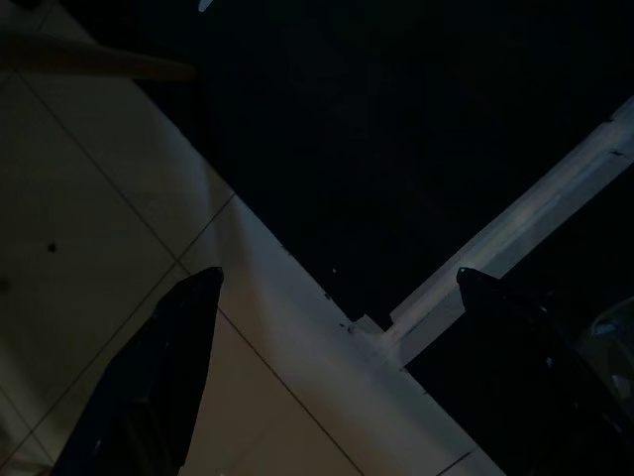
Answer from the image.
Please give distance of the surface at 284,430 from the surface at 33,284. (in mm) A rough figure will do. Leave out the unit. 590
Is the surface at 121,399 less than 30 millimeters out from the lens? Yes or no? no
Range to the surface at 447,424 (mm)? A rough figure will do. Leave out the unit. 549
i need the depth for the surface at 48,339
(in mm) A rough figure will do. Leave out the unit. 792
Please report the distance between the lens and the surface at 327,439. (in mm) A rough figure will do. Leave out the unit. 612
Need depth of the surface at 33,284 from the camera. (in mm) A rough figure will do. Leave out the unit. 795
distance camera the surface at 284,430
(in mm) A rough figure will do. Leave out the unit. 636
Less than 1000 millimeters from the camera: is that where the surface at 73,121 is? Yes or no? yes
